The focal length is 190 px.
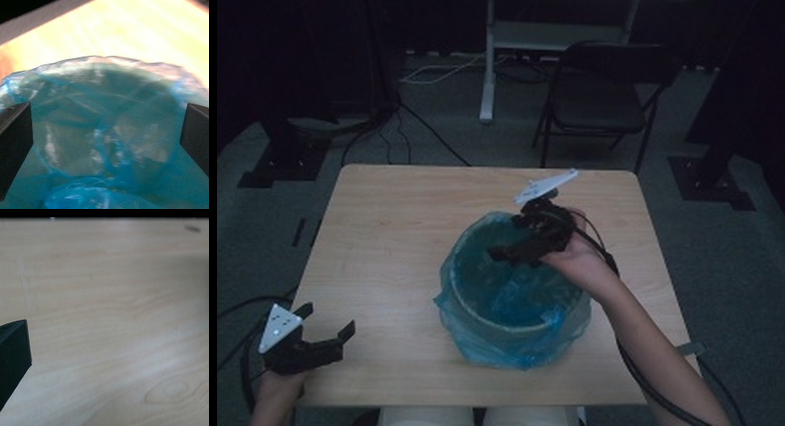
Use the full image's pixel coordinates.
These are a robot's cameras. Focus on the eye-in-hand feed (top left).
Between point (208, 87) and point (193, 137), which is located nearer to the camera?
point (193, 137)

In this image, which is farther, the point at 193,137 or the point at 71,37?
the point at 71,37

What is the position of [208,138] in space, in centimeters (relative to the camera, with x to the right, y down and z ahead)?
(4.4, 1.5, 8.5)

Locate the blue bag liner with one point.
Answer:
[99,144]

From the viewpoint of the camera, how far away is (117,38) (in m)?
0.442

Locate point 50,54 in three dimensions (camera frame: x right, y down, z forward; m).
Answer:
(-0.128, -0.117, 0.433)

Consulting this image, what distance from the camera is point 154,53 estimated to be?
413 mm

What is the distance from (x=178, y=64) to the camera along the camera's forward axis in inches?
15.56

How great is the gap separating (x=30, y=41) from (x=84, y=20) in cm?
14.7

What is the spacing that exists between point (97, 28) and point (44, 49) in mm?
139

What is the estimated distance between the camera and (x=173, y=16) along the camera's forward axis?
0.465m

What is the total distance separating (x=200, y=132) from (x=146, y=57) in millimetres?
341

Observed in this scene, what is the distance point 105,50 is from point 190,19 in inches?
8.34

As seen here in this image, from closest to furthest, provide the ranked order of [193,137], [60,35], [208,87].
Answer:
[193,137], [208,87], [60,35]

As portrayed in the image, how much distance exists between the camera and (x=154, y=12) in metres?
0.477

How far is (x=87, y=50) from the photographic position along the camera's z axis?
0.430 m

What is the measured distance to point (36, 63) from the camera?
0.423 metres

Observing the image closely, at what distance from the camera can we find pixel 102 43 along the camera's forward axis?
0.438 meters
